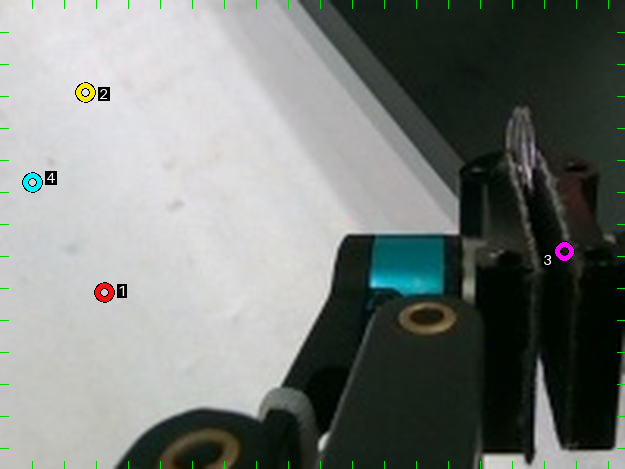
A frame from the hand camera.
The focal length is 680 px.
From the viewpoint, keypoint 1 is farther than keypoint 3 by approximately fifteen centimetres.
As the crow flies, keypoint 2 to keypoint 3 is twenty-one centimetres.
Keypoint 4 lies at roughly twenty-four centimetres from the camera.
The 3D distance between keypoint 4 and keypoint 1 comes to five centimetres.
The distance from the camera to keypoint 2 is twenty-five centimetres.
